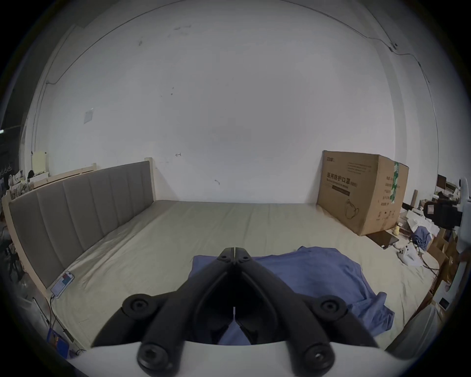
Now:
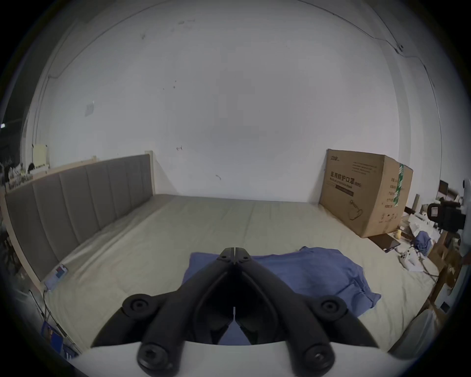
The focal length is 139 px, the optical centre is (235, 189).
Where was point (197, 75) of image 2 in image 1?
[193, 82]
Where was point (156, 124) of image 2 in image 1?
[155, 131]
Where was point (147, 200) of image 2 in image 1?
[148, 206]
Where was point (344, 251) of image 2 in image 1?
[342, 249]
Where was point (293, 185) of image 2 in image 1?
[291, 187]
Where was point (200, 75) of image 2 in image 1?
[197, 82]
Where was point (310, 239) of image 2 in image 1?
[308, 239]
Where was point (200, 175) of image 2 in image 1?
[200, 180]
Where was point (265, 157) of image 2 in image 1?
[262, 160]
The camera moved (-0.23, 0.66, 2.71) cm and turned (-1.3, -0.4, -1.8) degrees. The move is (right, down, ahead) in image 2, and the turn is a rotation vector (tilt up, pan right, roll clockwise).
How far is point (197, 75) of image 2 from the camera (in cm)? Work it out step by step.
In image 1: (193, 82)
Lens distortion: too large to triangulate
Estimated depth ≈ 87.4 cm
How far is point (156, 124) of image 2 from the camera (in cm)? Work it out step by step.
In image 1: (155, 131)
Lens distortion: too large to triangulate
Estimated depth ≈ 98.5 cm
